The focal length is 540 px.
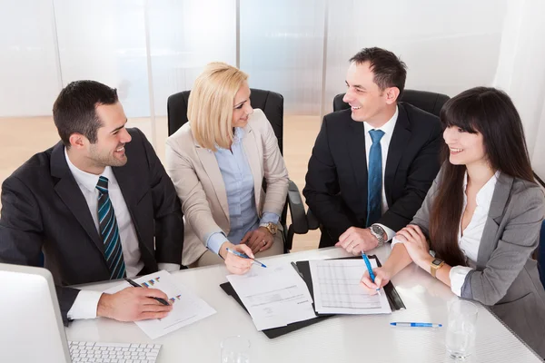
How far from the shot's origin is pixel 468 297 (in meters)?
1.66

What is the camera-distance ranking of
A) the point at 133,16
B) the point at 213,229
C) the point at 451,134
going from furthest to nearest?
1. the point at 133,16
2. the point at 213,229
3. the point at 451,134

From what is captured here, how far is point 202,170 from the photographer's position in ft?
7.91

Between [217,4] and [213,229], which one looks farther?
[217,4]

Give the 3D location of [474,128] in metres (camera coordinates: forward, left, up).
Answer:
(1.74, -0.66, 0.17)

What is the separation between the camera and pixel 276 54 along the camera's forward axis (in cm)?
468

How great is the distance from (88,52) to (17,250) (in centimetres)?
327

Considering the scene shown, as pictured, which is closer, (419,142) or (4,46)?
(419,142)

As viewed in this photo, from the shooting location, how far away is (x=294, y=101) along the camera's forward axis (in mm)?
4867

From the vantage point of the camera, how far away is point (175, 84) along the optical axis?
15.4 feet

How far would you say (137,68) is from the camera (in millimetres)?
4648

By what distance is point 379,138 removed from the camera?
248 cm

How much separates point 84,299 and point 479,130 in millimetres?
1321

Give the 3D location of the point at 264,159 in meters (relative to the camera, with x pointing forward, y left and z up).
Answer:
(2.63, 0.04, 0.11)

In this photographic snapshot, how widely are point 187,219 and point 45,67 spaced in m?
3.04

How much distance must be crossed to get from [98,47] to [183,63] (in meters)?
0.73

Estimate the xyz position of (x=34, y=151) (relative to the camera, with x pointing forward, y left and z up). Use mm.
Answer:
(4875, 2162, 277)

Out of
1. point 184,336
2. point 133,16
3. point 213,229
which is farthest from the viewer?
point 133,16

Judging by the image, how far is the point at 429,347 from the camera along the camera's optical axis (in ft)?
4.72

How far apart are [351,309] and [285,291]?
21 cm

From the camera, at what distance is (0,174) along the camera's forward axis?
14.6 ft

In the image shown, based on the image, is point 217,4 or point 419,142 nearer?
point 419,142

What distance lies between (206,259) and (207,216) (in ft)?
0.77
